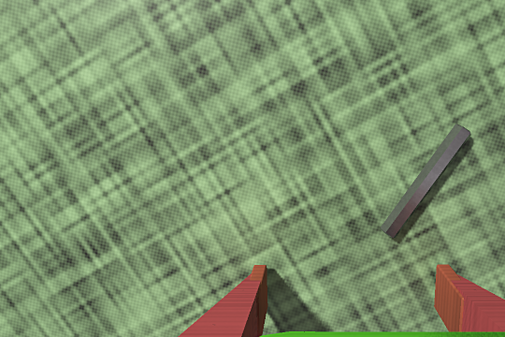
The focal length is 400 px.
The arm brings its fingertips to the driver bit by translating the gripper 25 millimeters to the right, 41 millimeters up and 2 millimeters back.
To line the gripper up with pixel (7, 272), it needs to move 135 millimeters to the left.
To be level with pixel (7, 272), the gripper must still advance 6 millimeters.
Measured in the wrist cam image, pixel (143, 160)'s vertical distance from the end effector's aim line is 47 millimeters up.
